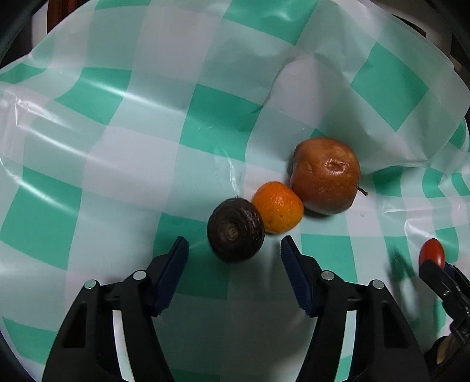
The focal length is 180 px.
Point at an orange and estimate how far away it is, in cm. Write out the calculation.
Pixel: (279, 207)
Endpoints: (267, 182), (290, 229)
Size in the image = sqrt((290 - 267)**2 + (229 - 182)**2) = 52 px
Real size ~ 3.7 cm
Depth = focal length * real size / size in the image = 180 * 3.7 / 52 = 12.8 cm
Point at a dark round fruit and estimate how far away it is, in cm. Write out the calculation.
Pixel: (235, 227)
Endpoints: (221, 203), (249, 258)
Size in the image = sqrt((249 - 221)**2 + (258 - 203)**2) = 62 px
Real size ~ 4.1 cm
Depth = focal length * real size / size in the image = 180 * 4.1 / 62 = 11.9 cm
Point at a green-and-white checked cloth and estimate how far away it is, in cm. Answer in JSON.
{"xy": [146, 113], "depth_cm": 11.7}
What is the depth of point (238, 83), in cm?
11.9
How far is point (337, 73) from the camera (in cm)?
9.9
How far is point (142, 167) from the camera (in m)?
0.105
